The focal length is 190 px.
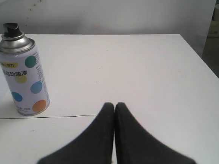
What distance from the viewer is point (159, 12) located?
67.4 cm

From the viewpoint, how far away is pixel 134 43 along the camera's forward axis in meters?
0.637

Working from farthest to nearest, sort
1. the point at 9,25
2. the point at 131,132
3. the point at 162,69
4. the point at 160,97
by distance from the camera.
the point at 162,69
the point at 160,97
the point at 9,25
the point at 131,132

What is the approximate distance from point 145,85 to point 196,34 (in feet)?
1.380

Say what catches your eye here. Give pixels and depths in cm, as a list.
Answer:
- can (23, 79): 31.1 cm

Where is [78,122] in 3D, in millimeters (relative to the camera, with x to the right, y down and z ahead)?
(-58, 75, 352)

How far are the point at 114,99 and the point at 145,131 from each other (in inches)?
12.67

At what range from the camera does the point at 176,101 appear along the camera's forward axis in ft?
1.324

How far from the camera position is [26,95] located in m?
0.332

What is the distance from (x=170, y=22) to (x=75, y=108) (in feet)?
1.694

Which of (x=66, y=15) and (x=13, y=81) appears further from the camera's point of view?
(x=66, y=15)

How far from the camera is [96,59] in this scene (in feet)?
1.774

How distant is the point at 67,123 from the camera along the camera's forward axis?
349mm

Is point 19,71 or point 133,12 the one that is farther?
point 133,12

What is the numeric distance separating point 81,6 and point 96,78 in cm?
34.5

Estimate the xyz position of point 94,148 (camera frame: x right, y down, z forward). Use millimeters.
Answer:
(-5, 23, 67)

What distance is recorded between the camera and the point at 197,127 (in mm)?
348

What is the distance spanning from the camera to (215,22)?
95.34 inches
